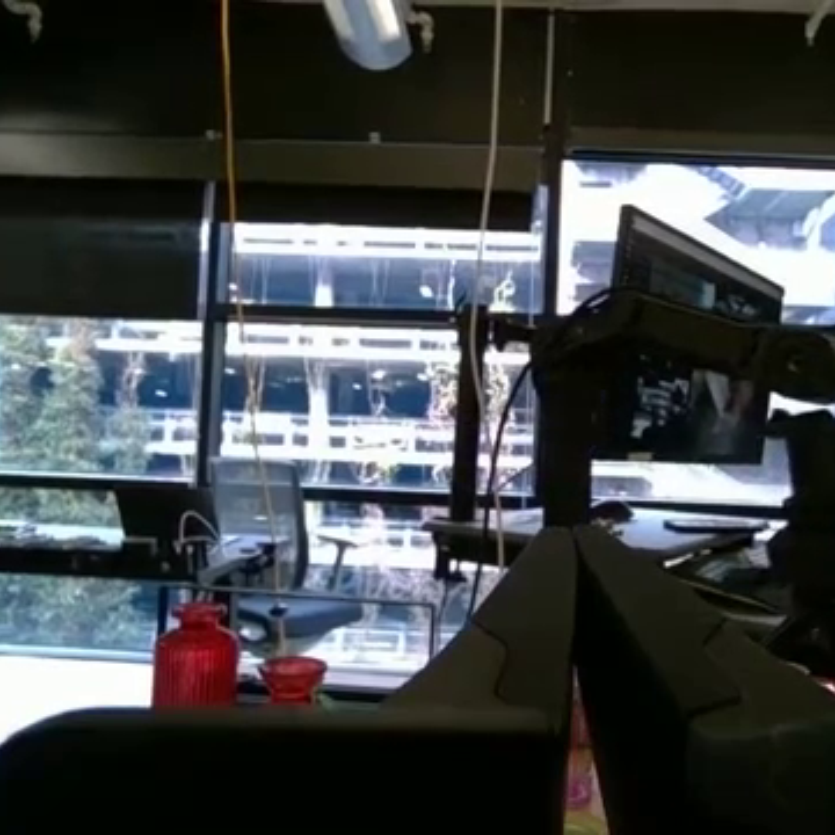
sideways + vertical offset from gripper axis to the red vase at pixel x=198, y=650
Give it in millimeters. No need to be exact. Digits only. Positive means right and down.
-177, 204

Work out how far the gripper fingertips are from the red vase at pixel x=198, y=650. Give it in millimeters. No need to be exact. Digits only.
368

